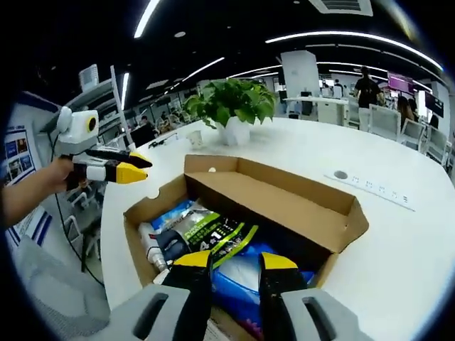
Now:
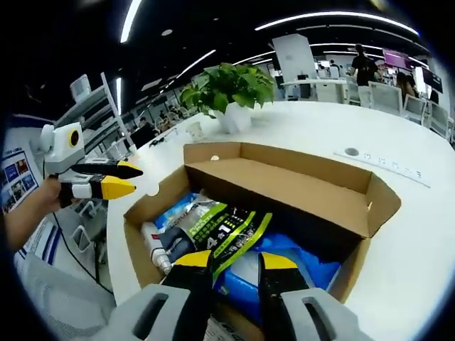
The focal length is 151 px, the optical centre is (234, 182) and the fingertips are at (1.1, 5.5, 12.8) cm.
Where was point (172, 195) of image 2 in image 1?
[170, 200]
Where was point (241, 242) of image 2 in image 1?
[230, 247]
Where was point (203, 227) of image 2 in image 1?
[197, 232]
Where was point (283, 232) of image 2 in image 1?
[267, 242]
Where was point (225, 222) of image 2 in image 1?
[217, 230]
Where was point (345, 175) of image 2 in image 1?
[329, 198]
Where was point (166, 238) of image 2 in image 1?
[162, 238]
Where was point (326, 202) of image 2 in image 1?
[306, 220]
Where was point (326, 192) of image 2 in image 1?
[310, 212]
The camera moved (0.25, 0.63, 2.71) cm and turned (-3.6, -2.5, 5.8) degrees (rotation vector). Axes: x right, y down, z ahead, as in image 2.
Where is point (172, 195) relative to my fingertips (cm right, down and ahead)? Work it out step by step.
In image 1: (170, 200)
Lens distortion: small
With the camera's turn undone = (170, 200) rotated by (3.6, 2.5, -5.8) degrees = (180, 196)
Shift in x = 180 − 172 = 8 px, too small to triangulate
Estimated depth ≈ 26.5 cm
Right of the camera ≈ -11.6 cm
Down from the camera ≈ 2.3 cm
Offset = (right, down, depth) − fingertips = (-11.6, 2.3, 26.5) − (1.1, 5.5, 12.8) = (-12.7, -3.2, 13.7) cm
Between the fingers? no
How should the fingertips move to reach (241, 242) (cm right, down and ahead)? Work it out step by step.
In image 1: (230, 247)
Lens distortion: small
With the camera's turn undone = (230, 247) rotated by (3.6, 2.5, -5.8) degrees = (243, 236)
Shift in y = 236 − 242 = -6 px, too small to triangulate
Estimated depth ≈ 14.1 cm
Right of the camera ≈ 0.8 cm
Down from the camera ≈ 5.9 cm
Offset = (right, down, depth) − fingertips = (0.8, 5.9, 14.1) − (1.1, 5.5, 12.8) = (-0.3, 0.4, 1.3) cm
Between the fingers? maybe
